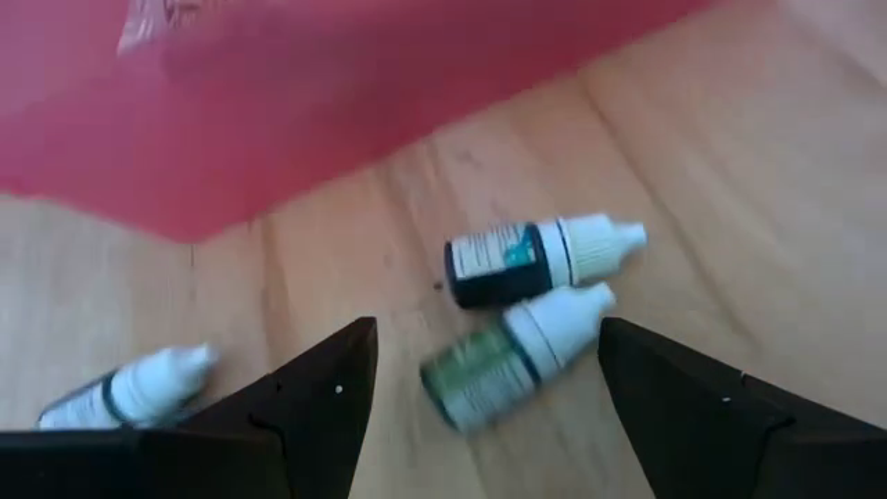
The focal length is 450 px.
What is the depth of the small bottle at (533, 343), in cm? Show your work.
Real size: about 4.8 cm
Endpoints: (437, 405), (611, 294)
Size in pixels = sqrt((611 - 437)^2 + (405 - 294)^2) = 206 px
Distance = focal length * real size / size in pixels = 450 * 4.8 / 206 = 10.5 cm
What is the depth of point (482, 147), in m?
0.144
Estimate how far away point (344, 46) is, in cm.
11.5
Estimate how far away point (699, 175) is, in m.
0.124
